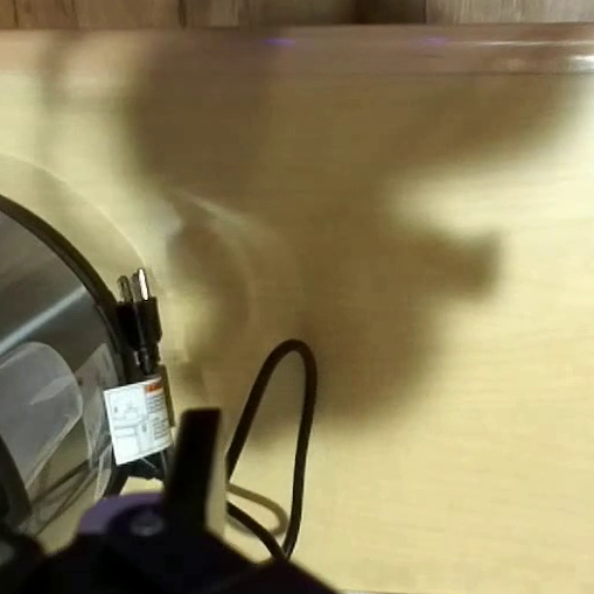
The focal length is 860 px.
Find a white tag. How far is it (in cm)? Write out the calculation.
Pixel: (137, 400)
Edge pixels: (132, 384), (146, 456)
Apparent size = sqrt((146 - 132)**2 + (456 - 384)**2) = 73 px
Actual size ~ 4.6 cm
Distance = focal length * actual size / apparent size = 860 * 4.6 / 73 = 54.2 cm
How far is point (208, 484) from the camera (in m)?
0.129
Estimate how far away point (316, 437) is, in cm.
59.3
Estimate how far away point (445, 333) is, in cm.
54.7
